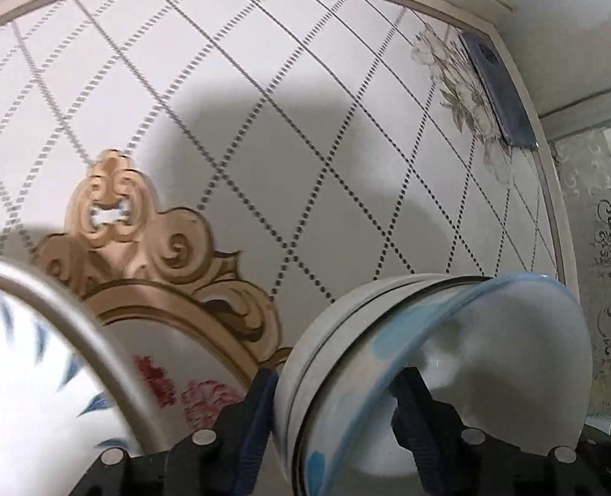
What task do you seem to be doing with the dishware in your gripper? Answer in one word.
Stacking

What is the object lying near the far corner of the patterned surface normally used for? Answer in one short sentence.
It is normally used for making calls, sending messages and using apps.

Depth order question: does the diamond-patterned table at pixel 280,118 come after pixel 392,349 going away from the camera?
yep

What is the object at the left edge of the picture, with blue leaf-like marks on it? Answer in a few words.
A white plate or dish

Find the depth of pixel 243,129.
0.186 m

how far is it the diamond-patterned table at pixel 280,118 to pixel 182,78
0.072 m

